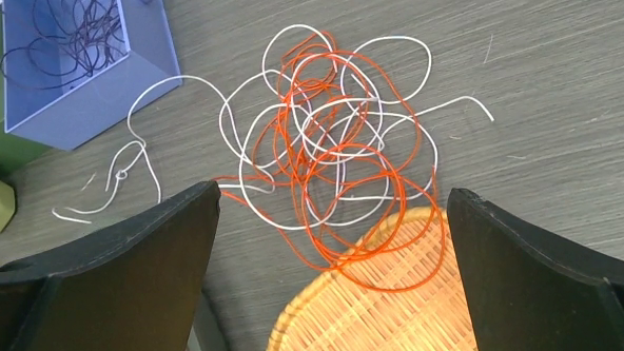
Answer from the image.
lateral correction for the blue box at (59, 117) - left
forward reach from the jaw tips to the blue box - 21.1 cm
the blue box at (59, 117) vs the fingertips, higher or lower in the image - higher
